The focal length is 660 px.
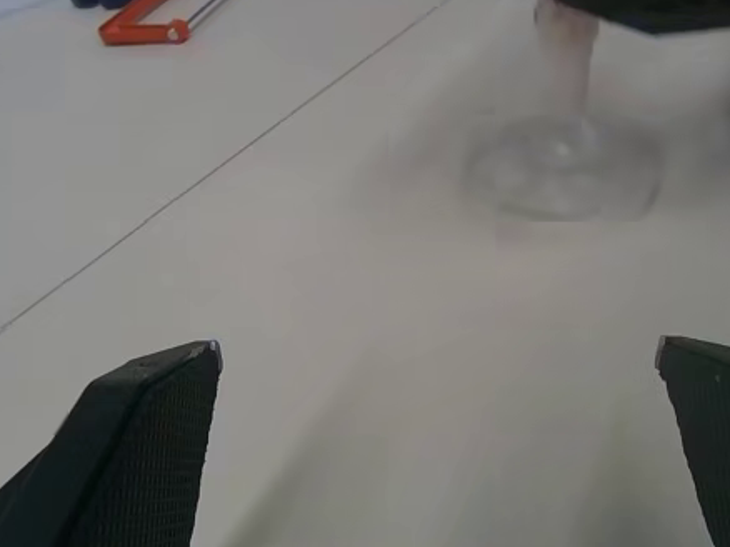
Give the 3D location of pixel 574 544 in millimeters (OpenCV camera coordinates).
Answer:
(42, 55, 129)

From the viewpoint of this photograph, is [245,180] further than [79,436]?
Yes

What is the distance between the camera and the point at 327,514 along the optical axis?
0.496 feet

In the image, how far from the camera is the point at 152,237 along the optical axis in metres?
0.267

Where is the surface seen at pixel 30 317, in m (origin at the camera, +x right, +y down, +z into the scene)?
(-0.121, 0.016, 0.241)

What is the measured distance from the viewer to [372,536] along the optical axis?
0.473 feet

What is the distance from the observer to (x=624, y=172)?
23.5 centimetres

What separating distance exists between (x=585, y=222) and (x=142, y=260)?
0.534ft

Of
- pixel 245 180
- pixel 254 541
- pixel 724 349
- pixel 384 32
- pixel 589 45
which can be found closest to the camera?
pixel 724 349

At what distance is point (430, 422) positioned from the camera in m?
0.166

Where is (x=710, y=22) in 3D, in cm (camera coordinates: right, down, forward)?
(8.7, -6.3, 16.5)

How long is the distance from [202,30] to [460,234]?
329 millimetres

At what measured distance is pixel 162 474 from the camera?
0.078 m

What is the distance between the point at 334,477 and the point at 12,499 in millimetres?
104

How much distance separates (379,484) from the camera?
0.508ft

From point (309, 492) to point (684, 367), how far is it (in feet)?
0.313

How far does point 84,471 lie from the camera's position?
64 mm

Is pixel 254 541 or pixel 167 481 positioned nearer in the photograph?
pixel 167 481

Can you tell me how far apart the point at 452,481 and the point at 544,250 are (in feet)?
0.294

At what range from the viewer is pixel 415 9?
425 mm

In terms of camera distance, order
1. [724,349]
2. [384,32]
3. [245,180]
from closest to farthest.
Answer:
[724,349], [245,180], [384,32]

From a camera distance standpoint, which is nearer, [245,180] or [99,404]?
[99,404]

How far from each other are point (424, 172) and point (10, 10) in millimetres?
526
